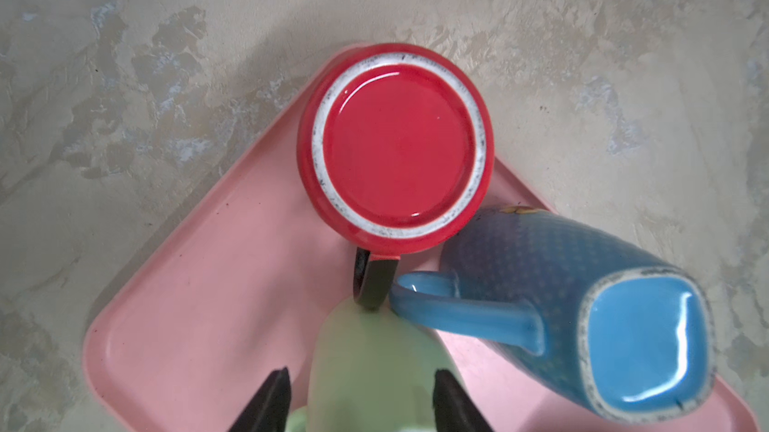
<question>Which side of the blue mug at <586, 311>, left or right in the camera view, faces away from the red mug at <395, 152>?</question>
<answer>Right</answer>
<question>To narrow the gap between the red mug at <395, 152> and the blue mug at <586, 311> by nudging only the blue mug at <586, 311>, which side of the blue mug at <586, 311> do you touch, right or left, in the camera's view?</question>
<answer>Right</answer>
